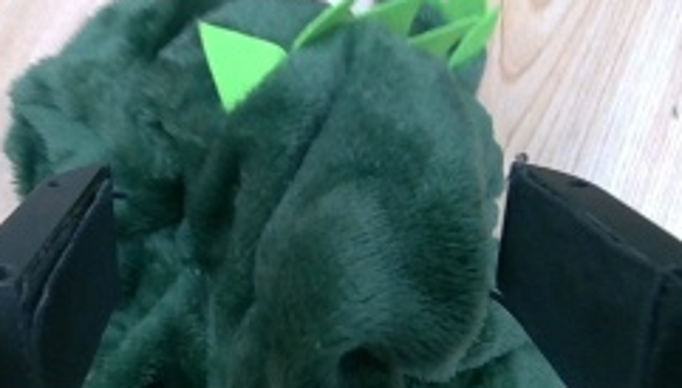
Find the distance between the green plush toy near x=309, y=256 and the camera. 0.086 m
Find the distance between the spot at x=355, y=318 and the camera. 0.080 m
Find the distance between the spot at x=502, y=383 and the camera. 0.152 m
